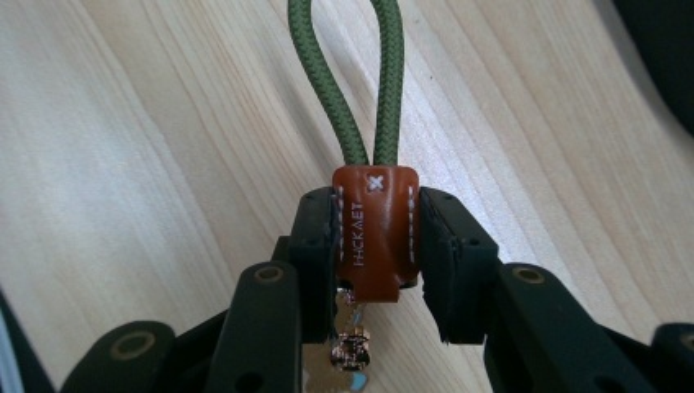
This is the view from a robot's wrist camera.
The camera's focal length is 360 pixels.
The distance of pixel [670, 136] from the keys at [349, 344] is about 16 centimetres.
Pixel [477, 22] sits 15 centimetres from the camera.
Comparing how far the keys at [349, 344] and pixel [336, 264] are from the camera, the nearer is pixel [336, 264].
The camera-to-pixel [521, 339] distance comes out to 6 centimetres.
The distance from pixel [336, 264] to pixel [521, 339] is 5 centimetres.
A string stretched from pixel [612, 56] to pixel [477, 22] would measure 6 centimetres.
